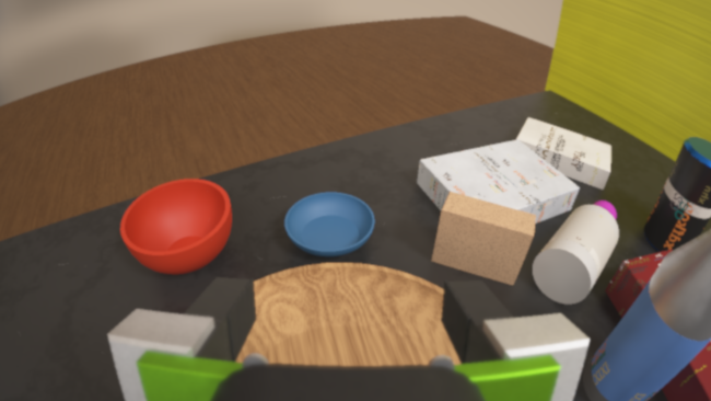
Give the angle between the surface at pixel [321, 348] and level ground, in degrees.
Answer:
around 0°
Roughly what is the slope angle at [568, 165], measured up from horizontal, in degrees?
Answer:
around 90°
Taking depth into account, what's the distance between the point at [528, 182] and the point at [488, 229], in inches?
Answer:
around 4.9 in
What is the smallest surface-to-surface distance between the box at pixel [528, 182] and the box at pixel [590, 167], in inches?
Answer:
around 0.3 in
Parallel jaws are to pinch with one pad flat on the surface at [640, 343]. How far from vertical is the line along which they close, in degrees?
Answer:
around 90°
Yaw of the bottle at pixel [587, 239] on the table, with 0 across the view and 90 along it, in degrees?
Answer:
around 42°
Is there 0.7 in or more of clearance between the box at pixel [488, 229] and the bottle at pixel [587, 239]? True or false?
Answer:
false
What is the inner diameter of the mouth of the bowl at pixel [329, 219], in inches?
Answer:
around 3.0 in
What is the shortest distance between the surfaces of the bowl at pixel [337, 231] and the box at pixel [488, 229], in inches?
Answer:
around 2.2 in
